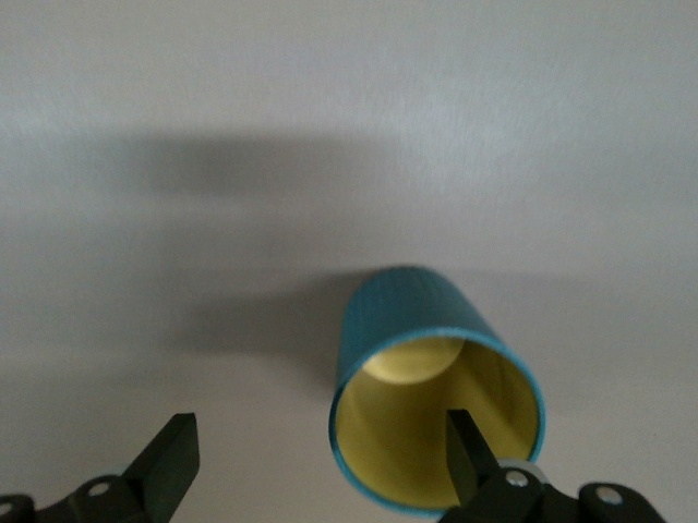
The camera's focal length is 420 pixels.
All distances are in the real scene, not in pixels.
Checking: how far is point 21,203 from point 542,427?
27.8 centimeters

Which of the two, point 458,67 or point 503,451, is further from the camera?
point 458,67

What's the range from the camera to point 123,189?
22.4 centimeters

I'm trying to figure out how much farther back point 0,338 is than point 542,427. Any idea?
8.4 centimeters

Estimate depth: point 21,203.
22.6 centimeters

Tell me the distance from the viewpoint to point 327,300.
24.0 centimeters

